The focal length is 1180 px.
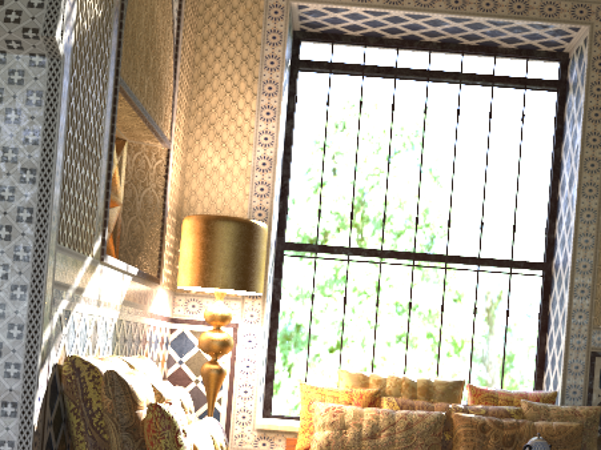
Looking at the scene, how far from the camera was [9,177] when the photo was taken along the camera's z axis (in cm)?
609

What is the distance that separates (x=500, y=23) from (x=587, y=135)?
1.35 m

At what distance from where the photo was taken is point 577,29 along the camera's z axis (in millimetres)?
11354

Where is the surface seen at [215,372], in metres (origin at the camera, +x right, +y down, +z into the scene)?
(-0.73, 1.26, 10.05)

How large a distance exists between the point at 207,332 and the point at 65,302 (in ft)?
11.6

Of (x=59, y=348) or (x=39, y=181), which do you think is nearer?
(x=39, y=181)

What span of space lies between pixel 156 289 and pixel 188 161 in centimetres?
169

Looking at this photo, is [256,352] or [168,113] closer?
[168,113]

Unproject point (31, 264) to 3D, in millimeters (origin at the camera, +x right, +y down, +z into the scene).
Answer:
(-1358, 203, 6017)

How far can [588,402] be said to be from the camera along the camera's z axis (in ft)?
35.4

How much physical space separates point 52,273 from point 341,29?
21.1ft

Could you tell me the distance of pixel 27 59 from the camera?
6.16 m

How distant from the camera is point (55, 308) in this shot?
6.40 meters

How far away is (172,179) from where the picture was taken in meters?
10.4

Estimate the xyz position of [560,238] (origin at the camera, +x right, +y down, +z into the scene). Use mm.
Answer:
(2565, 139, 11626)

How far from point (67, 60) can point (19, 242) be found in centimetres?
102

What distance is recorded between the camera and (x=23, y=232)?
6058 millimetres

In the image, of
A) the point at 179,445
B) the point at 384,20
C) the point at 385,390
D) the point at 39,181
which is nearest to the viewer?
the point at 39,181

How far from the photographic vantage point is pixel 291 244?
12.0 meters

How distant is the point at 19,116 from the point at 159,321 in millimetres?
4282

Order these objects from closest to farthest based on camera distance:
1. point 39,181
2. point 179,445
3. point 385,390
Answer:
point 39,181 → point 179,445 → point 385,390

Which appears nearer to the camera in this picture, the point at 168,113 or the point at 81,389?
the point at 81,389

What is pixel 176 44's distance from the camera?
1014cm
